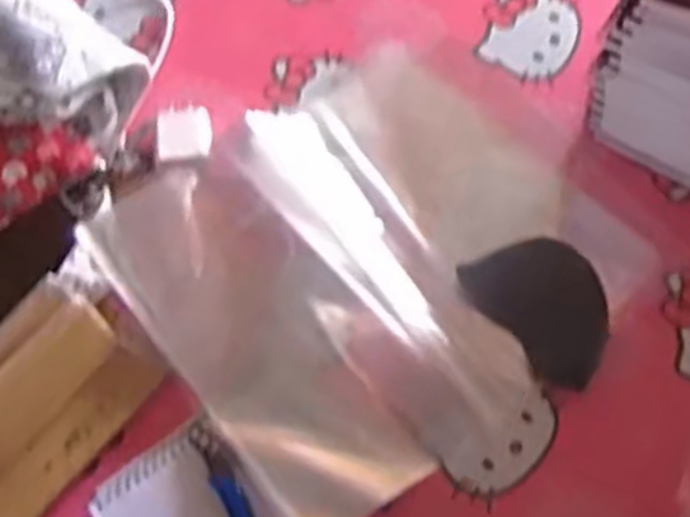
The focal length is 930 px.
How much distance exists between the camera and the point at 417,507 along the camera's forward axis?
55.3 centimetres

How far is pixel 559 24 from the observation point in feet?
2.269

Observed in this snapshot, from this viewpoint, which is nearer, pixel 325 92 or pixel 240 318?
pixel 240 318

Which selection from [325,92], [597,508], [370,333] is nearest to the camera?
[597,508]

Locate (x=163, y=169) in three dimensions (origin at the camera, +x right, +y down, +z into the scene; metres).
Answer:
(-0.118, -0.058, 0.633)

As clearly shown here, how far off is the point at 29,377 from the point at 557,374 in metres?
0.307

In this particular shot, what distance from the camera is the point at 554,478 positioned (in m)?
0.550

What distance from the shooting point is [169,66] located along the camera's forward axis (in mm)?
695

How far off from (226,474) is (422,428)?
0.394 ft

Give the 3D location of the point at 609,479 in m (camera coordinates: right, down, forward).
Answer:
(0.159, 0.133, 0.545)

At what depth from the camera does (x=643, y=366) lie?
1.874 ft

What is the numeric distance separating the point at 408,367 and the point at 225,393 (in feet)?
0.374

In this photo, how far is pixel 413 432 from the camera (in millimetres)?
571

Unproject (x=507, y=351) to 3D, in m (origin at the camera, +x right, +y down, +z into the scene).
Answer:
(0.103, 0.059, 0.582)

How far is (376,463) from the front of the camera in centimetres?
55.6

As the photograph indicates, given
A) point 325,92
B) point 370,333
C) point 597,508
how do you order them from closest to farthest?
point 597,508
point 370,333
point 325,92

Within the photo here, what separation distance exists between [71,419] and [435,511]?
8.93 inches

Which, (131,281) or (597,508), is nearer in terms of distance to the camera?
(597,508)

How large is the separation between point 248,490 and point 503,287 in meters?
0.201

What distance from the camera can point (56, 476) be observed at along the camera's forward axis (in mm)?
571

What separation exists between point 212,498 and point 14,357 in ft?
0.448

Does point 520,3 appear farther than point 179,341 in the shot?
Yes

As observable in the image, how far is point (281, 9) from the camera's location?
2.355 ft
